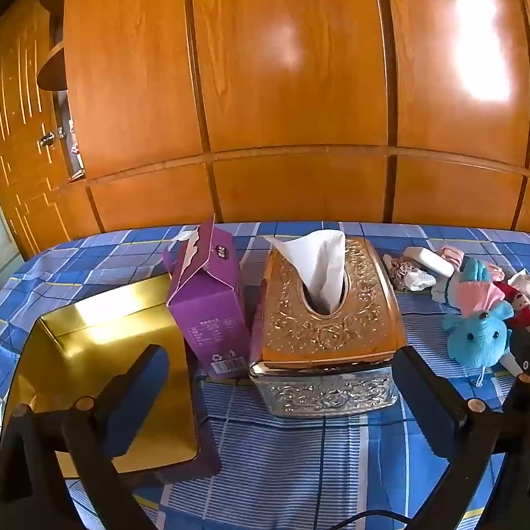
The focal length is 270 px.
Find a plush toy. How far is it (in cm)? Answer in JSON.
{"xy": [479, 338], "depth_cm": 22.1}
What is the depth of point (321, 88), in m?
0.421
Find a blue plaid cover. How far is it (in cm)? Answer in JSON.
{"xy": [287, 473], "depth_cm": 17.9}
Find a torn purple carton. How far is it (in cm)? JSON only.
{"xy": [205, 302], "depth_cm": 21.0}
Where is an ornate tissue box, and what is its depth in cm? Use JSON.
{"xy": [314, 363], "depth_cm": 17.2}
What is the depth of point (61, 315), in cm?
32.3
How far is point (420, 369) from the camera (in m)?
0.080
